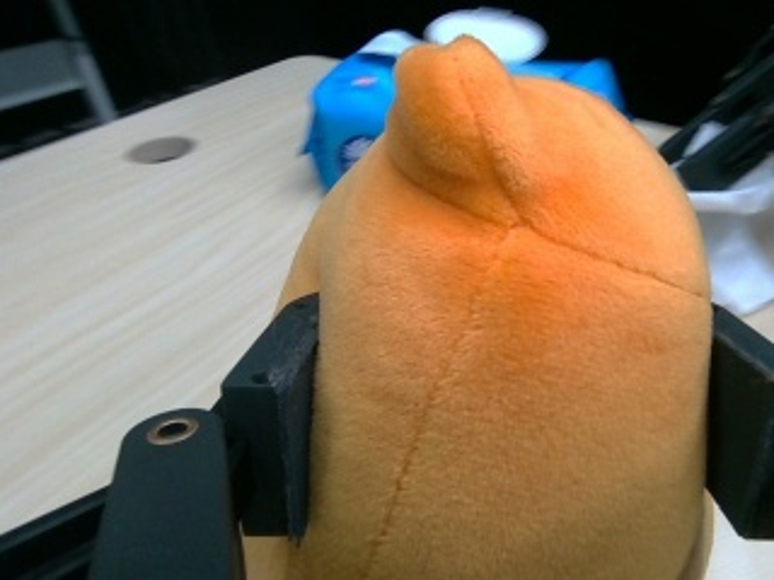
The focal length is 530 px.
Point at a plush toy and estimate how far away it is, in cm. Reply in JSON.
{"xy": [499, 259], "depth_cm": 6.7}
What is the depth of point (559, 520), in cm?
6.5
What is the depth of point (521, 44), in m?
0.394
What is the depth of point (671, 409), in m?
0.068
